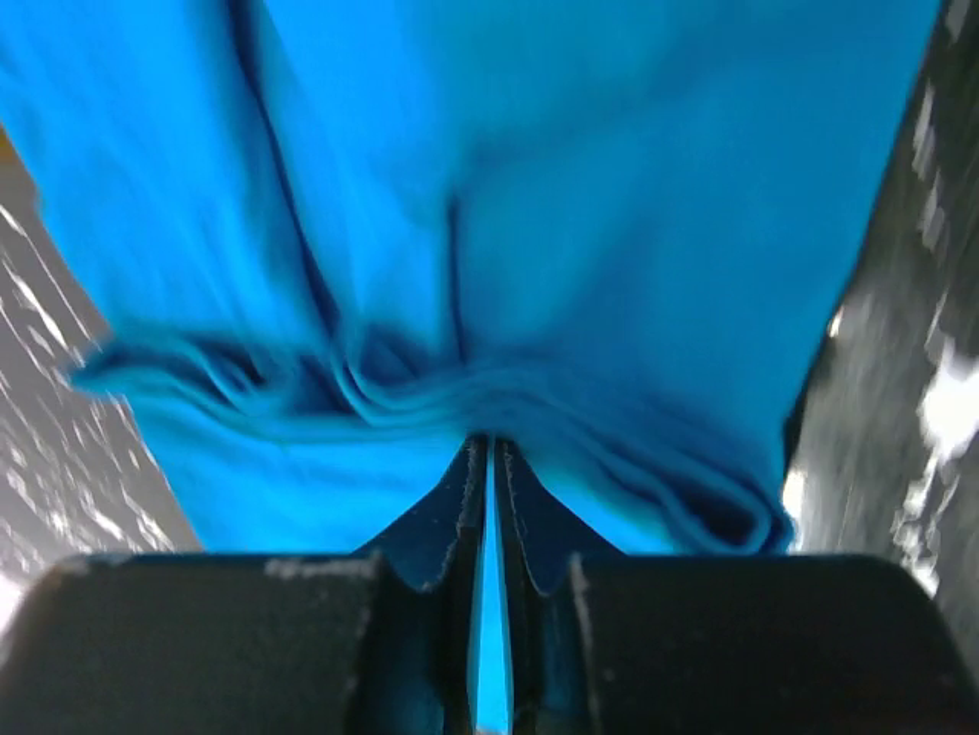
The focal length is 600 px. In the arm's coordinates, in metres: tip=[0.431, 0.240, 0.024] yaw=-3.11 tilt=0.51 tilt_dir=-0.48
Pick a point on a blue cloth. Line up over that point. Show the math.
Blue cloth: pixel (369, 233)
Going straight down, the gripper lands at: (498, 438)
Error right in the image ~ -0.026 m
Error up in the image ~ 0.053 m
Image right, in the arm's axes = (cos(yaw), sin(yaw)) = (cos(-3.11), sin(-3.11)) = (-1.000, -0.032)
Image up, in the arm's axes = (-sin(yaw), cos(yaw)) = (0.032, -1.000)
Move = error right * image right + error up * image up = -0.026 * (-1.000, -0.032) + 0.053 * (0.032, -1.000) = (0.028, -0.052) m
New position = tip + move = (0.431, 0.240) + (0.028, -0.052) = (0.459, 0.188) m
Distance to move = sqrt(0.028**2 + (-0.052)**2) = 0.059 m
Lined up before moving (within 0.02 m)? 0.059 >= 0.02, so no
